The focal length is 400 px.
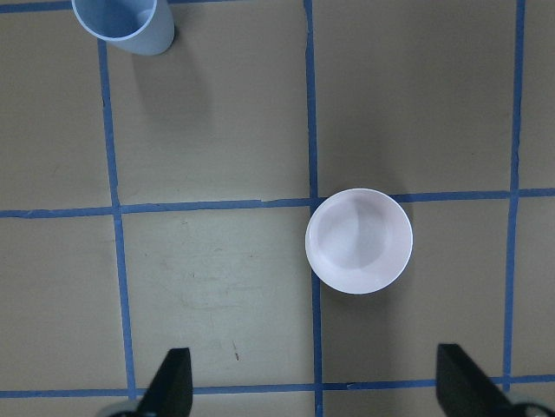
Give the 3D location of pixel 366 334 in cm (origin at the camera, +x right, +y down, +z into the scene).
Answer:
(10.8, 16.1, 51.1)

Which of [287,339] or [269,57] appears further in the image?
[287,339]

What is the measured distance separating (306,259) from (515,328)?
11.03 inches

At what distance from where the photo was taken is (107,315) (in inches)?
20.20

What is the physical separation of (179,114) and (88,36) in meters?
0.141

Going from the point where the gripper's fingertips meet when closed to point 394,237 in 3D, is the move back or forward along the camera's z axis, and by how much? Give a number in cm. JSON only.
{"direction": "forward", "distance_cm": 32.0}

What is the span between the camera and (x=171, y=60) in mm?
476

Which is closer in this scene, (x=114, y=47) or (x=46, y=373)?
(x=114, y=47)

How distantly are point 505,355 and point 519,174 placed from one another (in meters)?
0.231

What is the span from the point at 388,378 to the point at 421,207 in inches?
8.85

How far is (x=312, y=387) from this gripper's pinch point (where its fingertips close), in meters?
0.400

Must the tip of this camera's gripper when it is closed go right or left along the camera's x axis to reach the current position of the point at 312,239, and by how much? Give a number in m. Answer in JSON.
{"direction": "right", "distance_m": 0.026}

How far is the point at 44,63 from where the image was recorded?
0.478 metres

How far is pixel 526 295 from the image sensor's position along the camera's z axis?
1.646ft

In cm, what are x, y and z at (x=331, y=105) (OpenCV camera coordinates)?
(6.0, -12.2, 47.8)

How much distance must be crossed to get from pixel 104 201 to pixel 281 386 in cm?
32.5

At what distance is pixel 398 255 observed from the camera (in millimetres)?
471

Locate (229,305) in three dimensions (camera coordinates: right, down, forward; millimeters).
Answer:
(-66, 124, 509)

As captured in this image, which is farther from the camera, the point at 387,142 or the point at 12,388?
the point at 12,388

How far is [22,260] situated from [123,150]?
19.2 cm

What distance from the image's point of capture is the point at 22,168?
1.614 feet

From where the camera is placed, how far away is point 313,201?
49.3cm

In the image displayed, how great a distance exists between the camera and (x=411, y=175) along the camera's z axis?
0.487 metres

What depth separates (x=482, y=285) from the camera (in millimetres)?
501

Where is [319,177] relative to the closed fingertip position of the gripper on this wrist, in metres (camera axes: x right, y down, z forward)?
(0.035, -0.095, 0.329)
